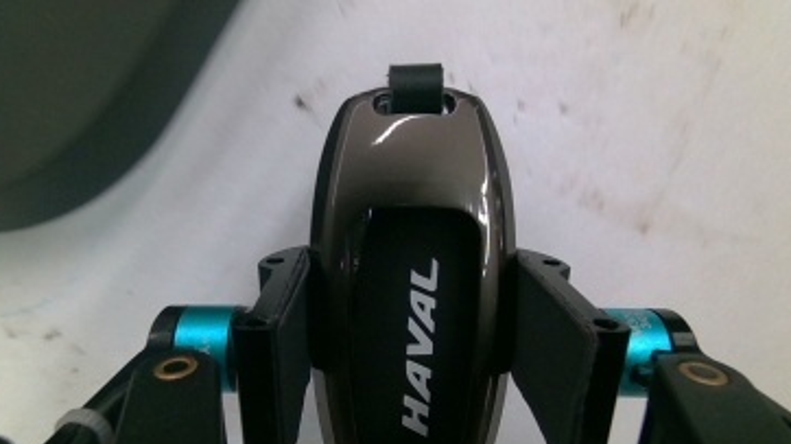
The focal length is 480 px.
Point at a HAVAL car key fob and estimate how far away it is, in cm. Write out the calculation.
Location: (411, 222)
Edge pixels: (311, 288), (497, 294)
Size in the image = √((497 − 311)² + (294 − 288)²) = 186 px
True size ≈ 3.3 cm
Depth = focal length × true size / size in the image = 480 × 3.3 / 186 = 8.5 cm
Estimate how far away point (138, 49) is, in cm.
17.1
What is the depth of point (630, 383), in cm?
7.0
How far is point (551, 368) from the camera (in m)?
0.074
